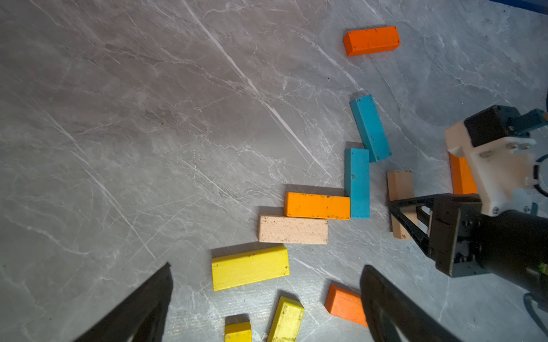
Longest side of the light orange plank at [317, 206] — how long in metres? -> 0.089 metres
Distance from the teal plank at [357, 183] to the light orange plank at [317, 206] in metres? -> 0.066 metres
